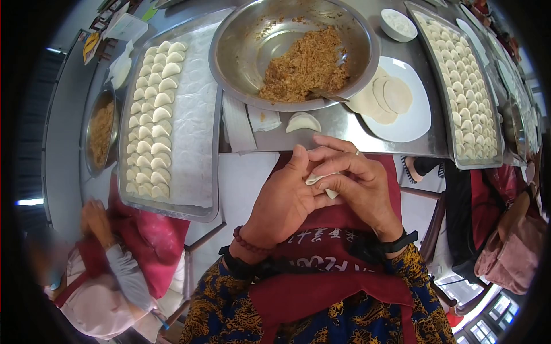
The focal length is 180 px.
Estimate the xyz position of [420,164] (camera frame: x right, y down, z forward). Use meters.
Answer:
(0.666, -0.047, 0.673)

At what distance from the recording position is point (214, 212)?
282 mm

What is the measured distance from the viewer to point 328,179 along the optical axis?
209 millimetres

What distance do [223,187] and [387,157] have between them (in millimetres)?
743

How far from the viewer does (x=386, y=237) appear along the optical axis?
21.8cm

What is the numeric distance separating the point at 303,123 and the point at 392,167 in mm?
276

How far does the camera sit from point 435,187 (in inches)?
31.61

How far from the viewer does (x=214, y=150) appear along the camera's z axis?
0.279m

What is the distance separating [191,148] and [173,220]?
0.993ft

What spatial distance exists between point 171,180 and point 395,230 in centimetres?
44.2

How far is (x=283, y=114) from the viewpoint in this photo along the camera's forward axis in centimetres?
31.1

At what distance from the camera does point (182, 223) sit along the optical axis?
52.7cm

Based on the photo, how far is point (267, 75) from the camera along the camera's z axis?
295 mm

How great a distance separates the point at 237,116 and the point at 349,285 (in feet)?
1.002

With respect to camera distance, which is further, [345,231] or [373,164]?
[345,231]

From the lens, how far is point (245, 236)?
0.676 feet

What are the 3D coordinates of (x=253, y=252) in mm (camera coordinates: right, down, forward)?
(-41, 102, 209)

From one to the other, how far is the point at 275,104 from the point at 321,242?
0.775 ft

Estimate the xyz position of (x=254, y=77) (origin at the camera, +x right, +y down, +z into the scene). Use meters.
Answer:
(-0.059, -0.188, 0.304)
